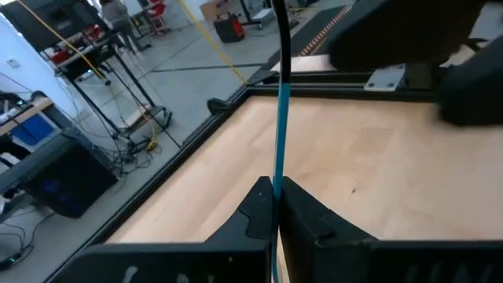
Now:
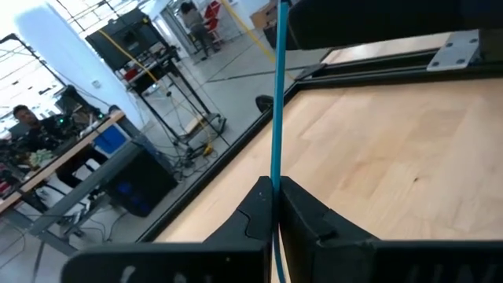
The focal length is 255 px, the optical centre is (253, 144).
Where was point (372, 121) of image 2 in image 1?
[317, 133]
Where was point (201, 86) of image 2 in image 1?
[145, 76]
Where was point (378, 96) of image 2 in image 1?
[323, 109]
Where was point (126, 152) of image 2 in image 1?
[55, 145]
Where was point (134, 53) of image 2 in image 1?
[65, 34]
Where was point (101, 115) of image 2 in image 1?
[21, 101]
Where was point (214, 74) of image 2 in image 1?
[159, 63]
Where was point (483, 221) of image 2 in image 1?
[403, 229]
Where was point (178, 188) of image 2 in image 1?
[118, 185]
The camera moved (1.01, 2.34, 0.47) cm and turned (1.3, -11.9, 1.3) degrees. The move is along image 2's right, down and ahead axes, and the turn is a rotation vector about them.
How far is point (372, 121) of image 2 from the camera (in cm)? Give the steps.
Same point in image 1: (317, 133)
Lens distortion: small
Corrected for the turn = (317, 133) rotated by (-1.3, 11.9, -1.3) degrees = (377, 136)
Disparity in y = 136 - 121 = 15 px
Pixels from centre = 136 - 144 = -8 px
Depth = (focal length * move down - pixels from centre * move ahead) / disparity = (255 * 2.34 - (-8) * 0.47) / 15 = (596.7 - (-3.76)) / 15 = 600.46 / 15 = 40.0 cm
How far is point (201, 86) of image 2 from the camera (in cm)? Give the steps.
Same point in image 1: (145, 76)
Lens distortion: small
Corrected for the turn = (145, 76) rotated by (-1.3, 11.9, -1.3) degrees = (202, 88)
Disparity in y = 88 - 86 = 2 px, too small to triangulate
Estimated depth ≈ 486.7 cm
